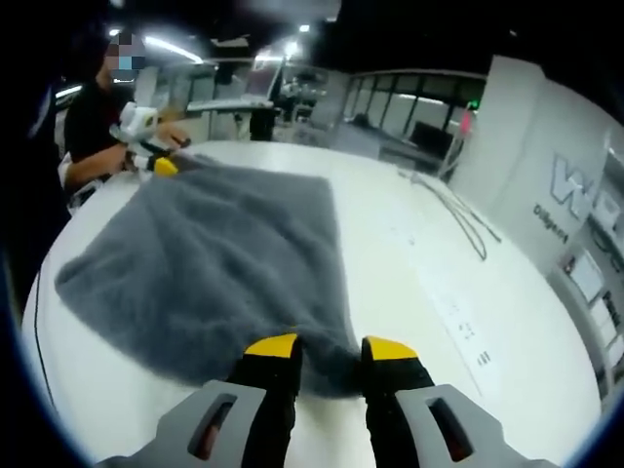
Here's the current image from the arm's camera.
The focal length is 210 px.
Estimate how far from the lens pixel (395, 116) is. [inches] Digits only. 150
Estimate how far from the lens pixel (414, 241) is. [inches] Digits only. 12
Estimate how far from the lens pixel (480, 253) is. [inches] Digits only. 14
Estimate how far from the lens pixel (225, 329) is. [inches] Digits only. 5
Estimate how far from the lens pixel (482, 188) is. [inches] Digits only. 72
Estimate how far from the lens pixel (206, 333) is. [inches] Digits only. 5
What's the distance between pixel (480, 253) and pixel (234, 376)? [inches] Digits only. 19
